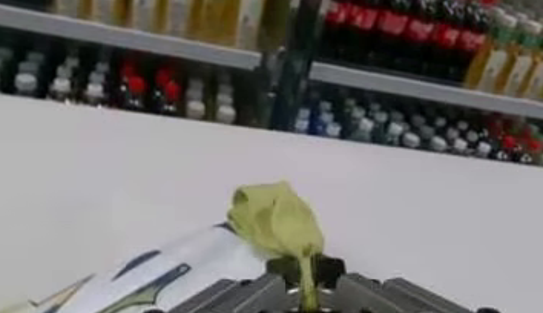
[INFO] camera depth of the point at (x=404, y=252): 478 mm
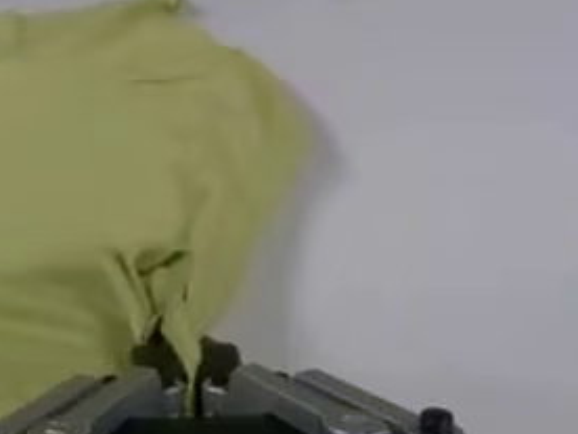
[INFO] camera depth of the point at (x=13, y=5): 486 mm
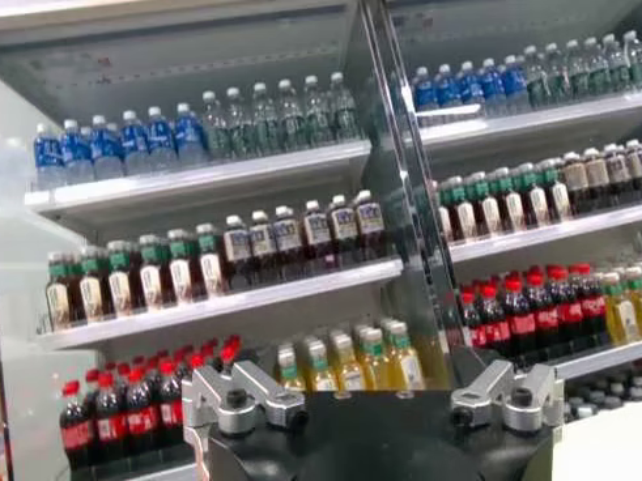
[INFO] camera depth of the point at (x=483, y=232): 1172 mm
